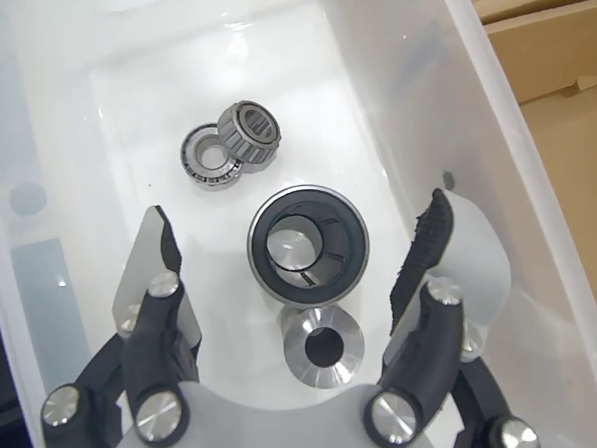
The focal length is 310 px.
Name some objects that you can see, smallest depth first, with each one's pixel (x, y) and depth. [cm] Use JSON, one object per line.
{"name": "metal roller bearing", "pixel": [248, 131], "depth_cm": 17.3}
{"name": "metal roller bearing", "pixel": [206, 159], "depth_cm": 19.2}

